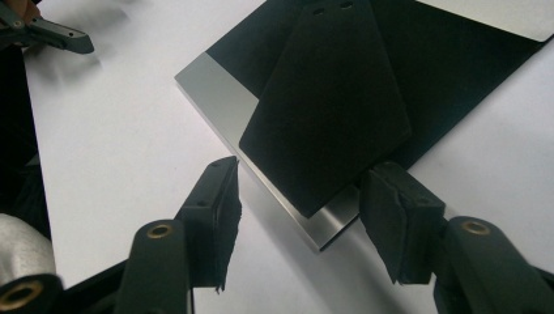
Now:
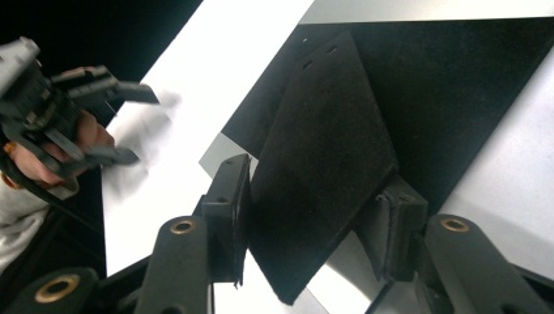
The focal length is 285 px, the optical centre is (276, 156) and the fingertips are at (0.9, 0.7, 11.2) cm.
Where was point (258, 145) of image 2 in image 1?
[251, 78]
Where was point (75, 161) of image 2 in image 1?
[9, 30]
